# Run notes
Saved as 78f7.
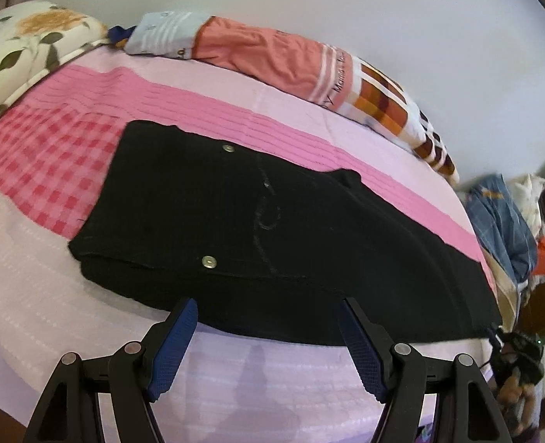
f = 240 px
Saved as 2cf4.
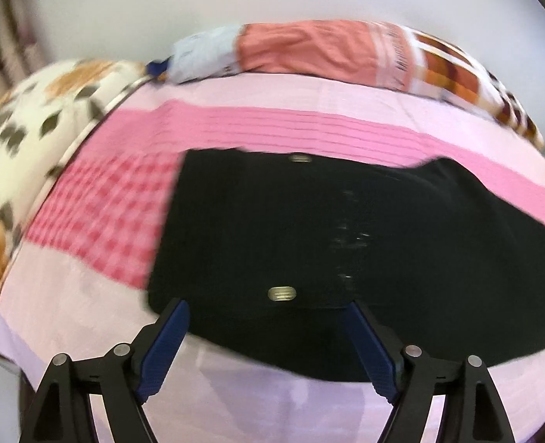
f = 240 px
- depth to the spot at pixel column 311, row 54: 38.0 centimetres
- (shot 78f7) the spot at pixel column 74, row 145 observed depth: 19.6 centimetres
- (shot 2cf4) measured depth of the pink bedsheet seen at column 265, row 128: 30.4 centimetres
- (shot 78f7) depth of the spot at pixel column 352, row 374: 18.5 centimetres
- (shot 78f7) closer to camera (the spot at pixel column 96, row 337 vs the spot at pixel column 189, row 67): the spot at pixel column 96, row 337
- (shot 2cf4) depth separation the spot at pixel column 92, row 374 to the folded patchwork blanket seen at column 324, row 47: 31.4 centimetres
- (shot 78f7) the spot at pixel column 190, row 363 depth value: 14.3 centimetres
